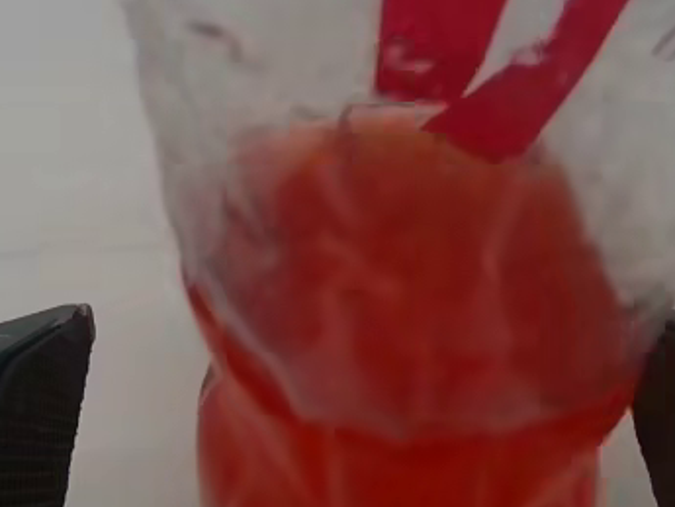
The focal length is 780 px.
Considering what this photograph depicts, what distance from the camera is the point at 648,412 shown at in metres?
0.091

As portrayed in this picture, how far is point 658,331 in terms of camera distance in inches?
3.61

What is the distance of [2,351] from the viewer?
75 millimetres

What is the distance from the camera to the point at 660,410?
0.089 m

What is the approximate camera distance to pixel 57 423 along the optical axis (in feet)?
0.278
